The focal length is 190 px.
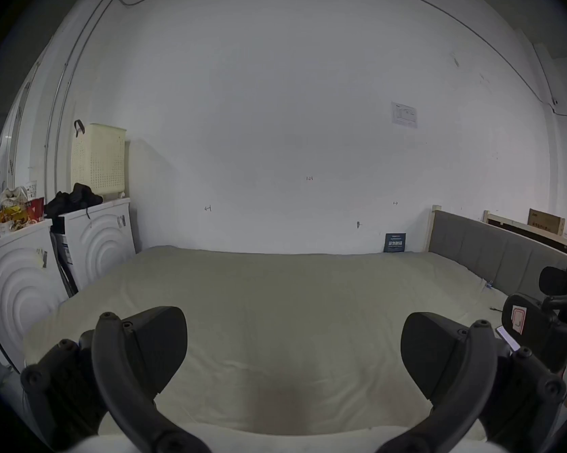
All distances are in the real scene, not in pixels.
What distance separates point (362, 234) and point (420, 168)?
656mm

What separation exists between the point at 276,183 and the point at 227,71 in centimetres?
84.8

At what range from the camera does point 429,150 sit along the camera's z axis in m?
1.05

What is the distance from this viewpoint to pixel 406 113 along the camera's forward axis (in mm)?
998

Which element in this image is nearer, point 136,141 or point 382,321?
point 382,321

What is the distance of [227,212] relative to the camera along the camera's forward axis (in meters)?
1.18

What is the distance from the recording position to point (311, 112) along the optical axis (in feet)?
3.39

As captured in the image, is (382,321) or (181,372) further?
(382,321)

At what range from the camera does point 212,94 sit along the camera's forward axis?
1.01 m

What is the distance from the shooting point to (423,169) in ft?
3.56

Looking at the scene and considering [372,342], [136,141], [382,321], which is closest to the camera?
[372,342]

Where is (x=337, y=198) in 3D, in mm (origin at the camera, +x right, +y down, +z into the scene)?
(331, -171, 1152)

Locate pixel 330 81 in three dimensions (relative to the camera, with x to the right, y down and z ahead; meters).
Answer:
(0.290, -0.931, 0.974)

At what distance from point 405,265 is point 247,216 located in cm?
99.6

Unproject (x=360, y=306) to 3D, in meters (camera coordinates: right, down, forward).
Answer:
(0.277, 0.299, 0.631)

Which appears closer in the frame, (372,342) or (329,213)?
(372,342)

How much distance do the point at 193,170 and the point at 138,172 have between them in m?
0.49

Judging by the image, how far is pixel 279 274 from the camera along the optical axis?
897mm

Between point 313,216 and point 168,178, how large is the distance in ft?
3.29

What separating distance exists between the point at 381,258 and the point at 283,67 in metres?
1.38

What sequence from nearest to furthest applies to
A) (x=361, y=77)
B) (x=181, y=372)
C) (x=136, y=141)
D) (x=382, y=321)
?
(x=181, y=372)
(x=382, y=321)
(x=361, y=77)
(x=136, y=141)

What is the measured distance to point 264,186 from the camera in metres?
1.14

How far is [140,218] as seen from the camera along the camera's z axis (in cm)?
120.5
